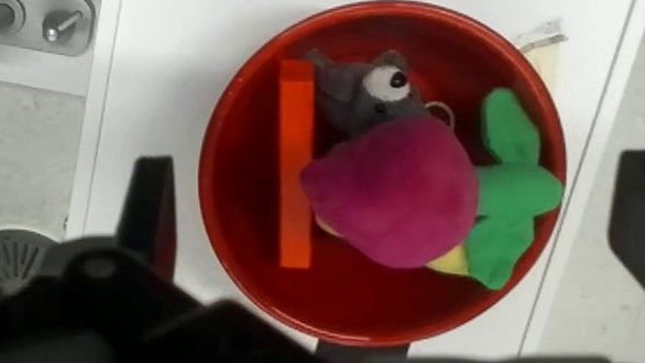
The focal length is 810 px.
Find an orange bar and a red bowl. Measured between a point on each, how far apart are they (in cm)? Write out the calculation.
Orange bar: at (299, 75), depth ≈ 34.5 cm
Red bowl: at (363, 304), depth ≈ 38.6 cm
Difference in the image plane ≈ 11.3 cm
Depth difference = 38.6 - 34.5 = 4.1 cm
Total distance = √(difference in the image plane² + depth difference²) = √(11.3² + 4.1²) = 12.0 cm
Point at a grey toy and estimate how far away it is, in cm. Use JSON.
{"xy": [368, 97], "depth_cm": 34.9}
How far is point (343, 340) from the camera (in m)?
0.374
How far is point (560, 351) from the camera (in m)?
1.406
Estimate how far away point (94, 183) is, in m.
0.405
